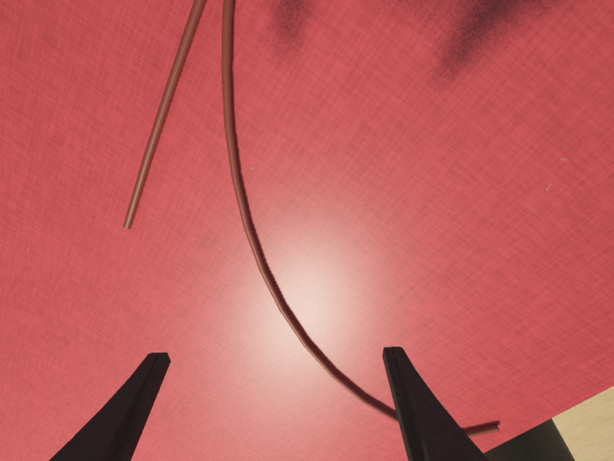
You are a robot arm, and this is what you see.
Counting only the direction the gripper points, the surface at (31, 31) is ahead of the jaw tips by 12.4 centimeters.
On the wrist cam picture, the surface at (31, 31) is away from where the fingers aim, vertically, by 8.2 centimeters up.
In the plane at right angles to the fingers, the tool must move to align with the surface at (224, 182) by 3.4 centimeters left and 1.2 centimeters up.
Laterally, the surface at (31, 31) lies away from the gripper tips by 12.4 centimeters left.
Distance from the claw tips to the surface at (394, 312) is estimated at 11.4 centimeters.
